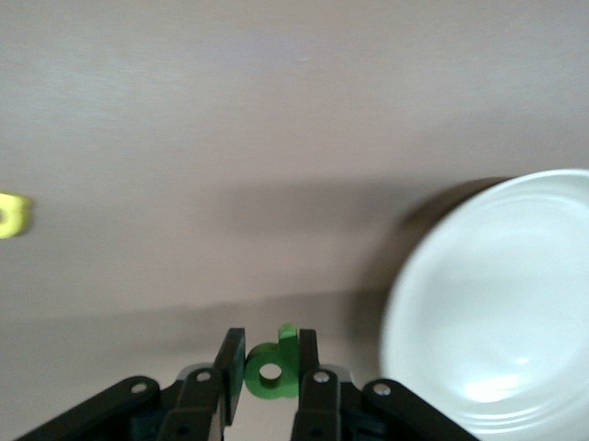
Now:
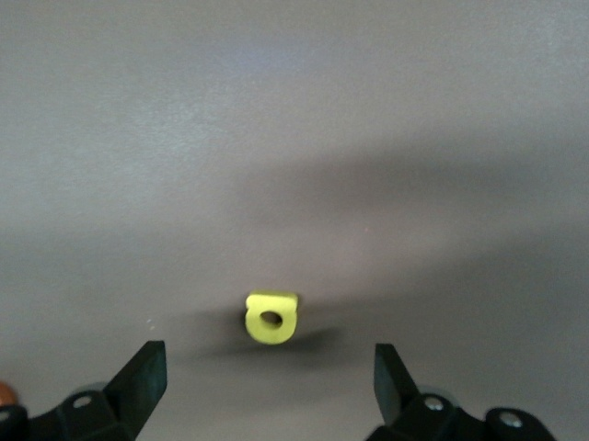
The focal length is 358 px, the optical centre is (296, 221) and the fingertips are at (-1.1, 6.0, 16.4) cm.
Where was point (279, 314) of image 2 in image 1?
[4, 211]
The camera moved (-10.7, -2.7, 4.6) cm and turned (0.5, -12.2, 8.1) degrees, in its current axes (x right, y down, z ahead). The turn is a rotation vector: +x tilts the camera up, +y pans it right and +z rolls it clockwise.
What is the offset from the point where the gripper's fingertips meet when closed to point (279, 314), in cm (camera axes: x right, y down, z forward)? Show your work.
In image 1: (4, 211)
Lens distortion: small
Without the rotation = (4, 211) rotated by (-0.5, 12.2, -8.1) degrees = (115, 246)
Shift in x = 115 - 279 = -164 px
Pixels from centre = 115 - 296 = -181 px
Depth = (focal length · move right - pixels from centre · move ahead) / shift = (358 · (-10.7) - (-181) · 4.6) / (-164) = (-3830.6 - (-832.6)) / (-164) = -2998 / (-164) = 18.3 cm
Right of the camera = (x - centre x) · depth / focal length = (279 - 296) · 18.3 / 358 = -0.9 cm
Down from the camera = (y - centre y) · depth / focal length = (314 - 221) · 18.3 / 358 = 4.8 cm
From the fingertips = (right, down, depth) - fingertips = (-0.9, 4.8, 18.3) - (-1.1, 6.0, 16.4) = (0.2, -1.2, 1.9) cm
Would the fingertips close on that exact spot? no
